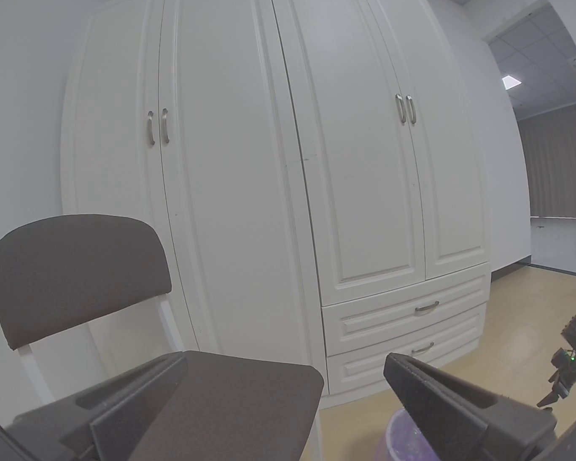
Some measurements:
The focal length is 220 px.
estimated depth of the spot at pixel (381, 357):
68.0 centimeters
camera-to-spot at pixel (329, 206) distance:
63.4 centimeters
distance from camera to the spot at pixel (348, 235):
64.6 centimeters
range to the spot at pixel (97, 163):
53.3 centimeters
the spot at pixel (149, 79) depth:
54.4 centimeters
camera-nearest of the spot at pixel (421, 272) and the spot at pixel (238, 170):
the spot at pixel (238, 170)
